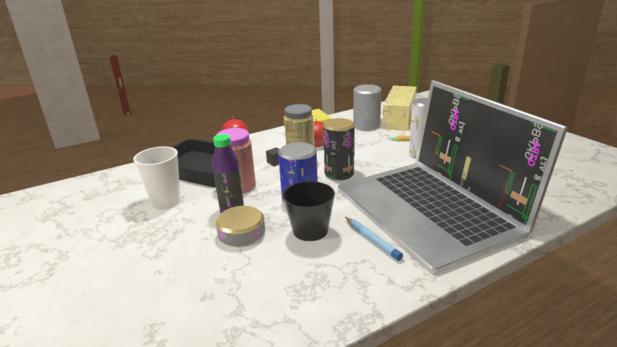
Operator: Which would the camera see as farther away: the laptop at (463, 180) or the marker at (375, 239)?
A: the laptop B: the marker
Robot: A
Operator: Distance of the laptop at (463, 180) relative to point (443, 281)?
A: 136 mm B: 528 mm C: 268 mm D: 69 mm
Robot: C
Operator: Which of the can at (297, 164) and point (365, 116) is at the front, depth-wise?
A: the can at (297, 164) B: point (365, 116)
Robot: A
Operator: which one closer to camera, point (404, 122) or point (443, 281)?
A: point (443, 281) B: point (404, 122)
Robot: A
Operator: Measure the can at (297, 164) to the marker at (375, 239), straight line.
A: 327 mm B: 199 mm
Robot: B
